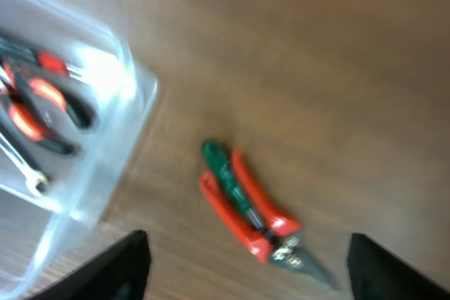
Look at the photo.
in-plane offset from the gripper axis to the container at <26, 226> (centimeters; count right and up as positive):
(-21.6, -11.9)
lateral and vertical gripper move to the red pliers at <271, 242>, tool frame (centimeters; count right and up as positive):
(2.1, -12.9)
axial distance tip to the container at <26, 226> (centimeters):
14.2
